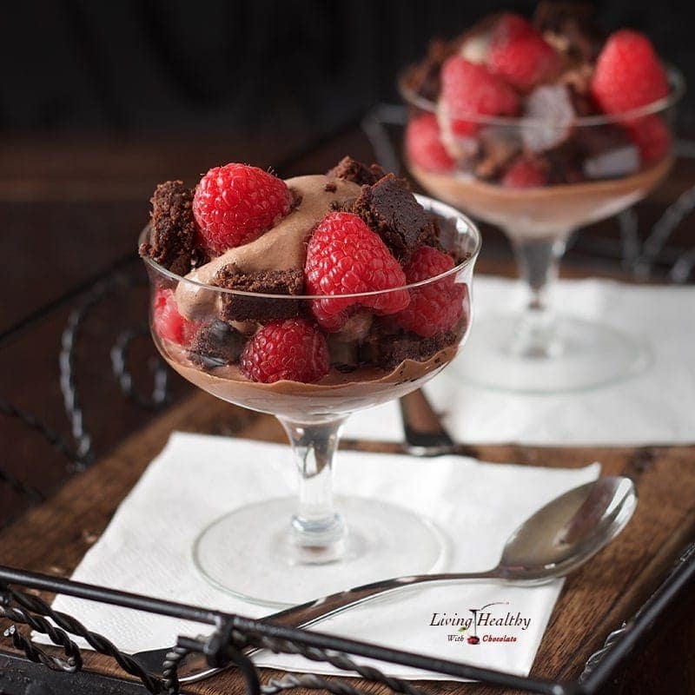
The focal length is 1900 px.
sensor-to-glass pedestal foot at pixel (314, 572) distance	51.3 centimetres
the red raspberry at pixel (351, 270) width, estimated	2.7 centimetres
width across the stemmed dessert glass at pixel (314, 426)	8.7 centimetres
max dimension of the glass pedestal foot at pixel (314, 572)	6.9 centimetres
